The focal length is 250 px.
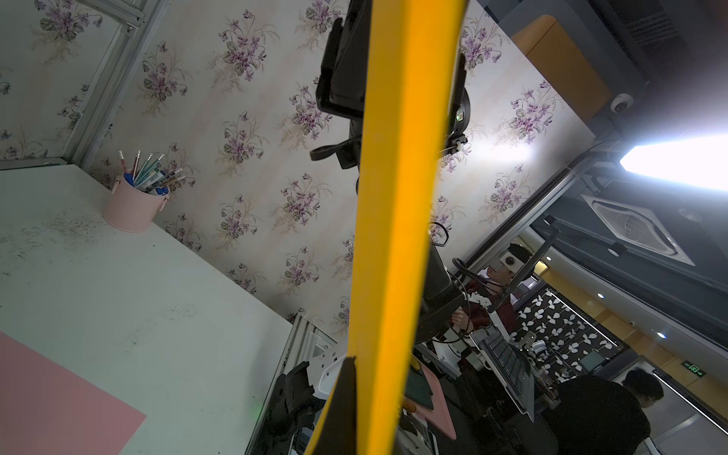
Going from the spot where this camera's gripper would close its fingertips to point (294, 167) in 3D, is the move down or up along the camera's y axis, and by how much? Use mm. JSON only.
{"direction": "up", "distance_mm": 201}

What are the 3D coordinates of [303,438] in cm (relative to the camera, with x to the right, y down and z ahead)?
(-11.3, 40.3, 51.2)

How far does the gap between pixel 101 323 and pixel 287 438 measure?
15.43 inches

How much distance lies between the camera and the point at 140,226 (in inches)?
25.26

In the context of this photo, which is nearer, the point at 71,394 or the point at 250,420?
the point at 71,394

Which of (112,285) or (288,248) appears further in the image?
(288,248)

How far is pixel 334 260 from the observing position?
2.624ft

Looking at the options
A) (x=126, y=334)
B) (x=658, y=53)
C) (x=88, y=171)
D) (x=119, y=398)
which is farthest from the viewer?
(x=658, y=53)

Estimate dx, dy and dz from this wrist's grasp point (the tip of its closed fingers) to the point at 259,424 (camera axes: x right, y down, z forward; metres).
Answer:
(-0.205, 0.331, 0.424)

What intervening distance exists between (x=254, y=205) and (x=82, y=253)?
36.4 centimetres

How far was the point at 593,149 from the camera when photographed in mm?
653

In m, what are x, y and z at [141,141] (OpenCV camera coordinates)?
(-0.602, -0.213, 0.703)

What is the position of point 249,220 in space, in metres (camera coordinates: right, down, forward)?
(-0.330, -0.011, 0.766)

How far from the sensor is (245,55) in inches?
25.45

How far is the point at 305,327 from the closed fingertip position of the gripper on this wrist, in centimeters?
78.4

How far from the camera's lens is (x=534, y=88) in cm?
64.7

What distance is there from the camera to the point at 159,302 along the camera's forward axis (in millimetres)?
556

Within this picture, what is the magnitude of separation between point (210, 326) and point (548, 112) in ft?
3.203

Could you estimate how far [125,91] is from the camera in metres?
0.667

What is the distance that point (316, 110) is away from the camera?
0.681 metres

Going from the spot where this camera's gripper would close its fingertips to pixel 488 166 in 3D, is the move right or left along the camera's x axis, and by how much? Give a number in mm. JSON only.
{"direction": "right", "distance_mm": 358}

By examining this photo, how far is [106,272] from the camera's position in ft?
1.718

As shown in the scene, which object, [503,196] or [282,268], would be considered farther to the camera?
[282,268]

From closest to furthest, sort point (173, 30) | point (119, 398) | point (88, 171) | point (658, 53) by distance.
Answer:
point (119, 398) < point (173, 30) < point (88, 171) < point (658, 53)

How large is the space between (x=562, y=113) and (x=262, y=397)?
38.33 inches

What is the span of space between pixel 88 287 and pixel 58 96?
0.438 m
